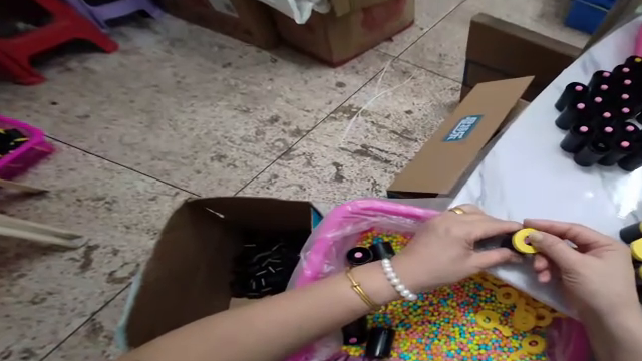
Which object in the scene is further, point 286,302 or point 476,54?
point 476,54

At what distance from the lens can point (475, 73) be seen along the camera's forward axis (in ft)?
3.352

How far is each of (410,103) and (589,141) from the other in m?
1.082

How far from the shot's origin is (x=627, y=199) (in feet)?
0.960

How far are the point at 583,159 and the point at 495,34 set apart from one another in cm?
68.6

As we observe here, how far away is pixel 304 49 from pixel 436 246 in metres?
1.465

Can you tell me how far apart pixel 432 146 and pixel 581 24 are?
152.7 centimetres

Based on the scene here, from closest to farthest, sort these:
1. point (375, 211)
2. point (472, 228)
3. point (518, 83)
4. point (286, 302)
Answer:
point (472, 228) → point (286, 302) → point (375, 211) → point (518, 83)

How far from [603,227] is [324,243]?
0.318m

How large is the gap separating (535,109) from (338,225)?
32.7 centimetres

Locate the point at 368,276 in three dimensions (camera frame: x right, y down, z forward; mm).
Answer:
(35, 108, 277)

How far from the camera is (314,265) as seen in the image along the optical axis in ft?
1.187

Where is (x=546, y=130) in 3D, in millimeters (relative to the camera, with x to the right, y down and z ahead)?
(279, -96, 371)

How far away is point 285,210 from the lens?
1257 mm

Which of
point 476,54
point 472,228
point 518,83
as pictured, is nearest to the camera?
point 472,228

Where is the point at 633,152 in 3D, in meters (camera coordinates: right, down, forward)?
(0.350, -0.056, 0.292)

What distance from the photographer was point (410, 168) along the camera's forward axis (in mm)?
726

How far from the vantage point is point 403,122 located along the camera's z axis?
50.13 inches

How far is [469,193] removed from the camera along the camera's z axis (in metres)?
0.340

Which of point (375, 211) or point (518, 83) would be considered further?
point (518, 83)

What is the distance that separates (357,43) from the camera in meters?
1.420

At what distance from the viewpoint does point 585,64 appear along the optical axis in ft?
1.423
